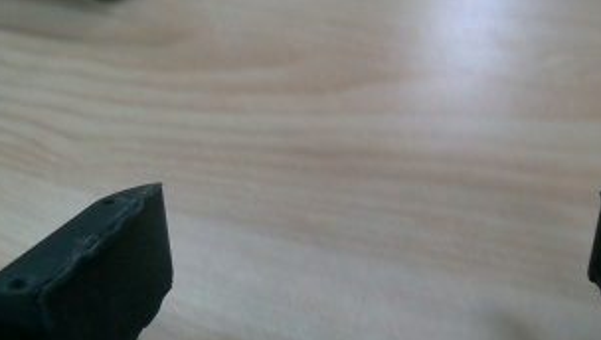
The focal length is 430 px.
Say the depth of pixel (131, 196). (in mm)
About 83 millimeters
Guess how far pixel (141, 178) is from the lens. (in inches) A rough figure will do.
About 6 inches
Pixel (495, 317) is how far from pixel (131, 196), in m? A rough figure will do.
About 0.09 meters
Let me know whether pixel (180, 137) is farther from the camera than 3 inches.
Yes
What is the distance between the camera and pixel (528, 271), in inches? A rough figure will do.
About 4 inches
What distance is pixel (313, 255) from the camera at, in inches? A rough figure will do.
About 5 inches
